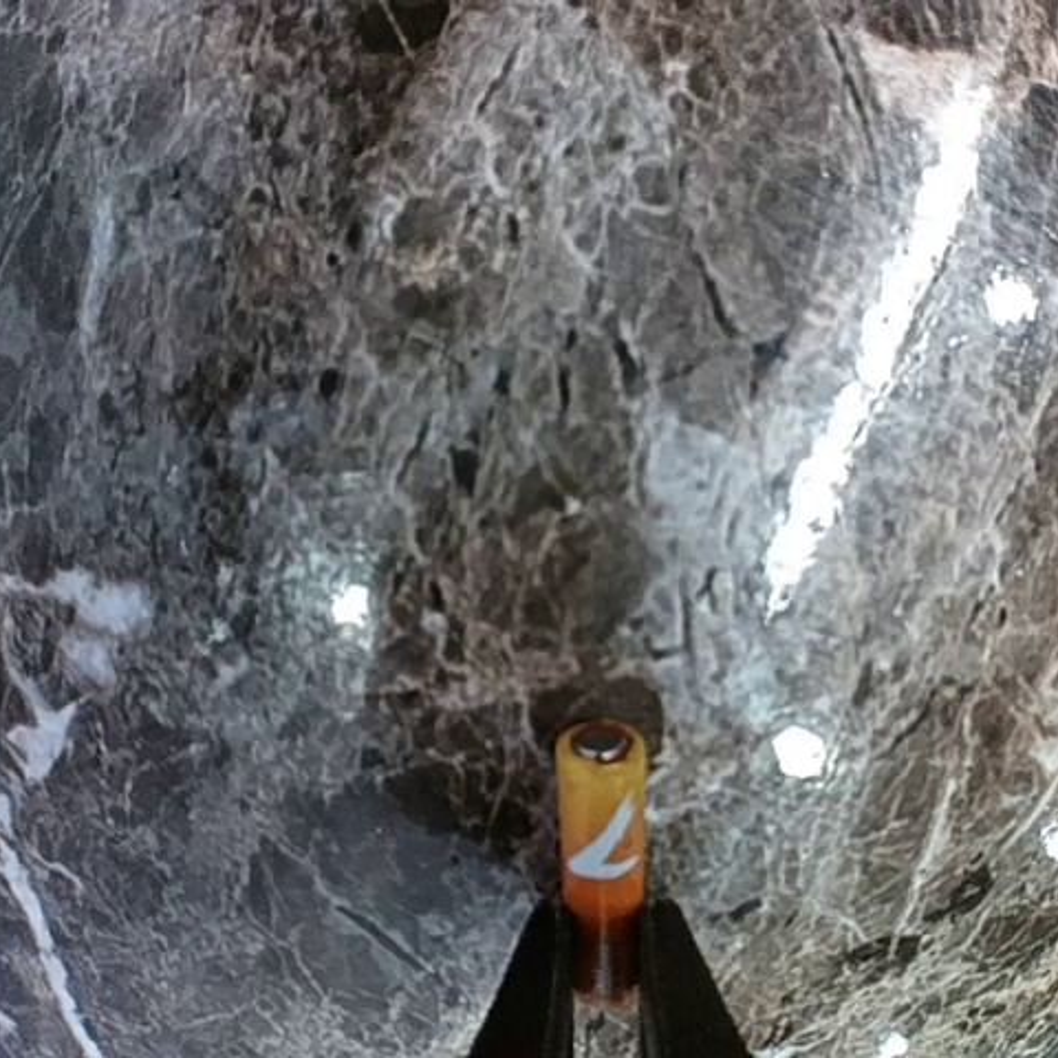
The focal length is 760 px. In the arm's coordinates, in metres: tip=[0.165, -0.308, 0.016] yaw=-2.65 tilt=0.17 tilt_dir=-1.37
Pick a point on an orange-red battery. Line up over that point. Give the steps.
Orange-red battery: at (600, 754)
Going straight down, the gripper lands at: (608, 933)
Gap right in the picture ~ -0.001 m
Gap up in the picture ~ 0.031 m
Picture right, in the arm's axes = (cos(yaw), sin(yaw)) = (cos(-2.65), sin(-2.65)) = (-0.882, -0.472)
Picture up, in the arm's axes = (-sin(yaw), cos(yaw)) = (0.472, -0.882)
Move = gap right * picture right + gap up * picture up = -0.001 * (-0.882, -0.472) + 0.031 * (0.472, -0.882) = (0.016, -0.027) m
Target = tip + move = (0.165, -0.308) + (0.016, -0.027) = (0.181, -0.335) m
Length of the move = sqrt(0.016**2 + (-0.027)**2) = 0.031 m
Lined up already (within 0.02 m)? 0.031 >= 0.02, so no
